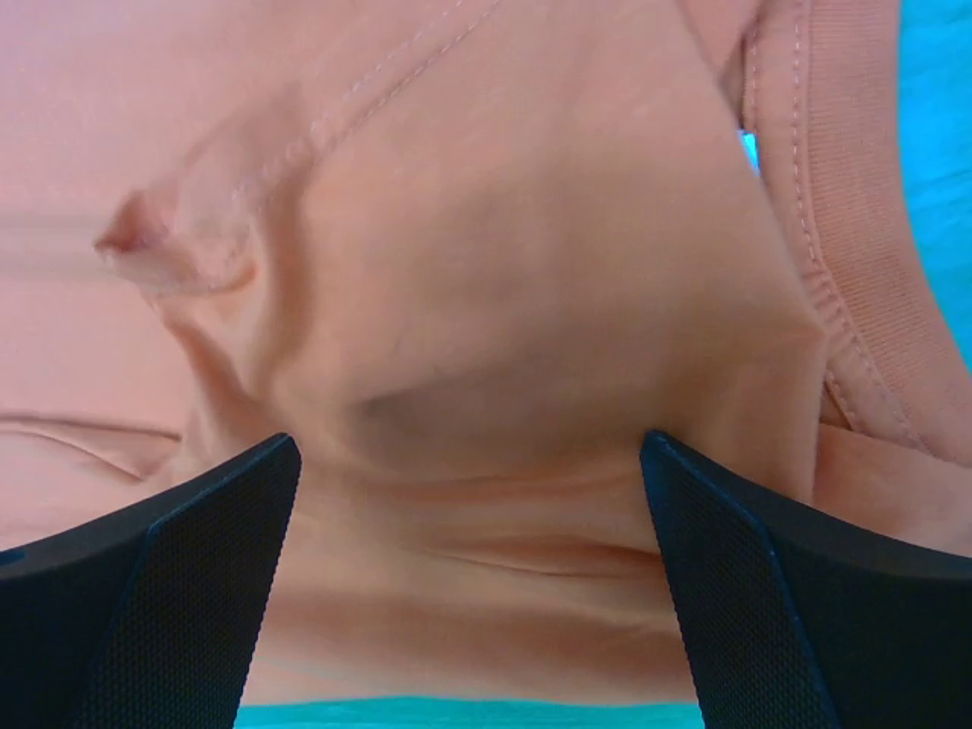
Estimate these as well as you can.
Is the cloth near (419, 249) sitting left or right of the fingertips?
Left, as far as I can tell.

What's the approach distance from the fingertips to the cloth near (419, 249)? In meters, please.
0.037 meters from the fingertips.

